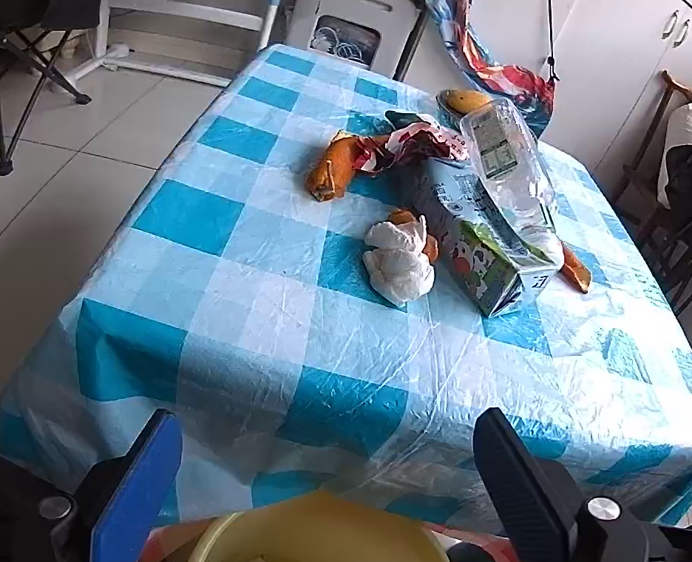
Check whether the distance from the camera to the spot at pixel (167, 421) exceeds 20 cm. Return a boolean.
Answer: false
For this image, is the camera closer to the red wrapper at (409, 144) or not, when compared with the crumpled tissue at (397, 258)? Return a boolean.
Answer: false
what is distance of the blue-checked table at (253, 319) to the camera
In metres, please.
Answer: I'd estimate 0.220 m.
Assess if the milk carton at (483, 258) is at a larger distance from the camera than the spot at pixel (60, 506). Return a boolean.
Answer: true
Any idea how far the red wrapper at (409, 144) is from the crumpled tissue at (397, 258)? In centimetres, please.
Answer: Looks like 10.9 cm.
